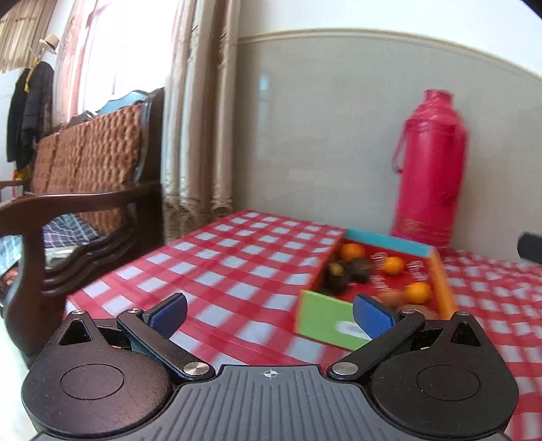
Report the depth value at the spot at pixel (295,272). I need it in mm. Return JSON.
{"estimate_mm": 382}
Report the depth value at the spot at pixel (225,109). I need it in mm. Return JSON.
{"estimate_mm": 622}
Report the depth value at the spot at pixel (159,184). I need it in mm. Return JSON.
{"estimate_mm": 708}
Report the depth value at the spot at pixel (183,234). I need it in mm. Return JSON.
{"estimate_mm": 681}
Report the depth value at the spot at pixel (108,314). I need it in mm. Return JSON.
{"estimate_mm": 245}
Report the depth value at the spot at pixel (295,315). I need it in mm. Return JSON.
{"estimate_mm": 285}
